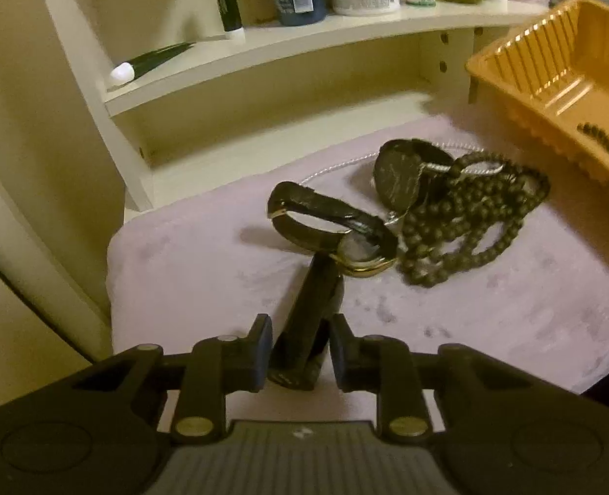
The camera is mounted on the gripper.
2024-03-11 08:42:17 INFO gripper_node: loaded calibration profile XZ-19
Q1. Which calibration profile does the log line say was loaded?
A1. Profile XZ-19

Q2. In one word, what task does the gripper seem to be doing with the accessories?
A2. Grasping

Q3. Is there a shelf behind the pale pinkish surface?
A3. Yes, there is.

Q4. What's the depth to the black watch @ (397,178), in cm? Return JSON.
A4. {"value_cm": 22.3}

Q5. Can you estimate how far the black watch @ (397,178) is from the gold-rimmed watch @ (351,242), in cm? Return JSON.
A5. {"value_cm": 5.4}

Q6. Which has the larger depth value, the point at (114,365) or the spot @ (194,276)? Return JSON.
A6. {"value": "spot @ (194,276)"}

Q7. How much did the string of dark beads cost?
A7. The photo can't show what the beads cost, so I can't tell.

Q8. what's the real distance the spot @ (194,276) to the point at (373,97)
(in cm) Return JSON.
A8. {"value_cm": 26.5}

